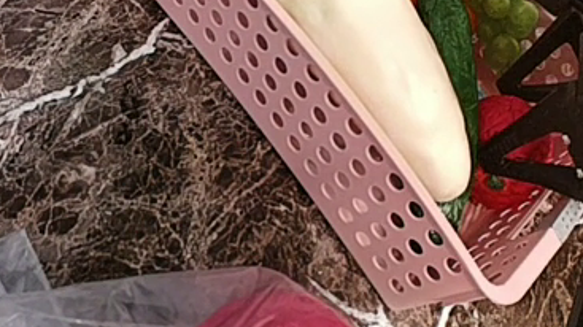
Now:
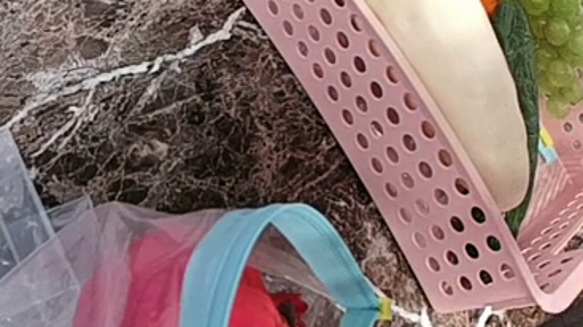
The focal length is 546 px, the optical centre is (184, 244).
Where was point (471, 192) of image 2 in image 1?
[405, 187]
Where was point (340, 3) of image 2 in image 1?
[254, 5]
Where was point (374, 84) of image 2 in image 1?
[297, 84]
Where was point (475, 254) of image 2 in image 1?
[419, 250]
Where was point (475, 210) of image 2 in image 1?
[413, 205]
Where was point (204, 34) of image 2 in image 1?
[127, 50]
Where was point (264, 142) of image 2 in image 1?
[195, 153]
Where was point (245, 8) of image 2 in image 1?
[168, 19]
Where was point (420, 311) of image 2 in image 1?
[376, 310]
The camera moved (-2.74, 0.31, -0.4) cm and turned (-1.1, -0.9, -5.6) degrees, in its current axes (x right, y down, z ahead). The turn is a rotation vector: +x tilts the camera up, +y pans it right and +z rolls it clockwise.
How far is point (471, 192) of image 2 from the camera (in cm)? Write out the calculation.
Match in image 1: (405, 187)
Lens distortion: too large to triangulate
Estimated depth ≈ 21.6 cm
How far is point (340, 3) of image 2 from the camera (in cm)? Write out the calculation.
Match in image 1: (254, 5)
Lens distortion: too large to triangulate
Estimated depth ≈ 23.6 cm
